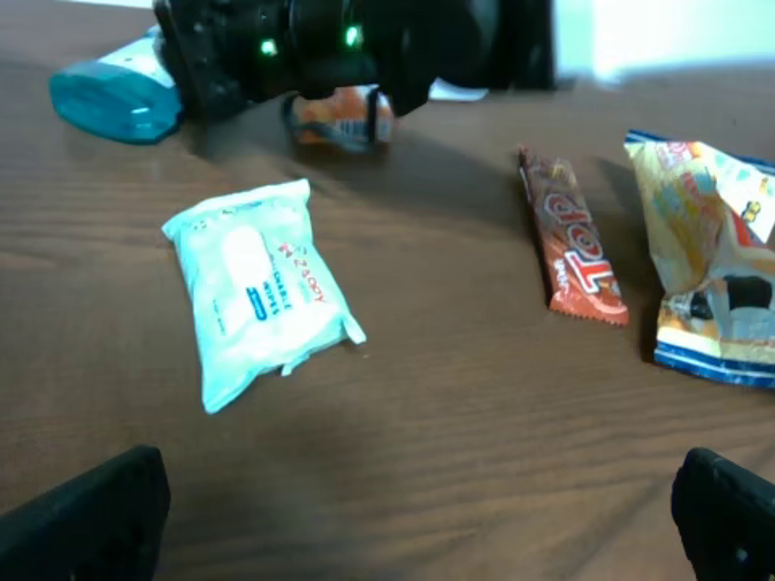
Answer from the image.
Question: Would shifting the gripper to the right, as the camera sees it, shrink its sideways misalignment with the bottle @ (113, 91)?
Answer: no

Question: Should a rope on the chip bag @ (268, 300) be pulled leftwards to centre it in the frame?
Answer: no

